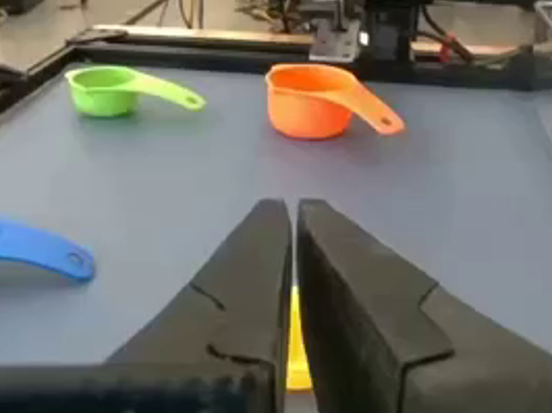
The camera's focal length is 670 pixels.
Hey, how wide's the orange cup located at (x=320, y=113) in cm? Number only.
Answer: 9.8
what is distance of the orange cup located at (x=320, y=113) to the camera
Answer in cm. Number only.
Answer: 58.3
